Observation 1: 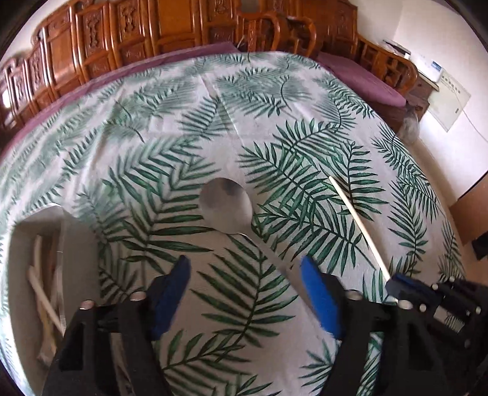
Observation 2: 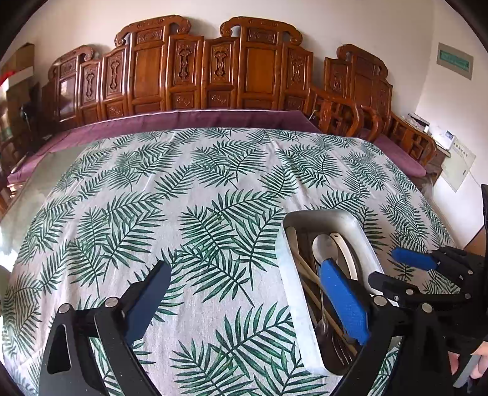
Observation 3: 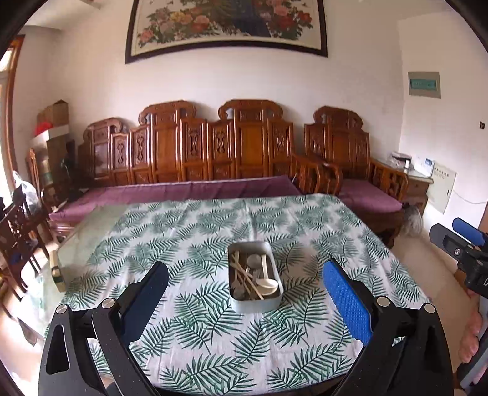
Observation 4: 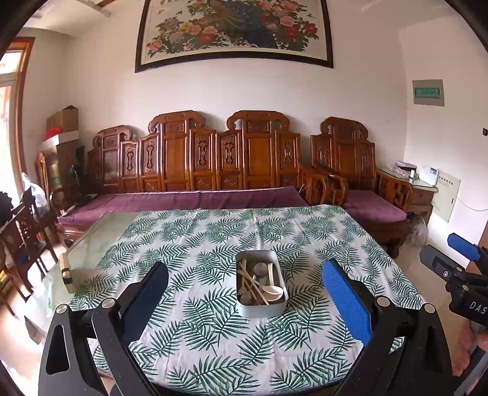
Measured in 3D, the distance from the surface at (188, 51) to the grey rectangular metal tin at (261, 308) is 1.833 m.
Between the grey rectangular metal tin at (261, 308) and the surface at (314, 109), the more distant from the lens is the surface at (314, 109).
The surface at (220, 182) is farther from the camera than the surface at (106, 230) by 0.814 m.
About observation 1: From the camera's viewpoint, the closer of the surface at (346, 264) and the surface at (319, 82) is the surface at (346, 264).
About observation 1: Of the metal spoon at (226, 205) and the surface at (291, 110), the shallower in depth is the metal spoon at (226, 205).
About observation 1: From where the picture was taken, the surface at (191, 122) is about 0.232 m away.
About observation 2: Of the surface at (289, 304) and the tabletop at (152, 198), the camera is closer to the surface at (289, 304).
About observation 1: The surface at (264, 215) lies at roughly 0.167 m from the camera.
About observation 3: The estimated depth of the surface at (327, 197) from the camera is 0.960 m.
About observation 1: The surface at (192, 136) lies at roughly 0.217 m from the camera.
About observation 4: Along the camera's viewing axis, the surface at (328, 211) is 0.924 m out.
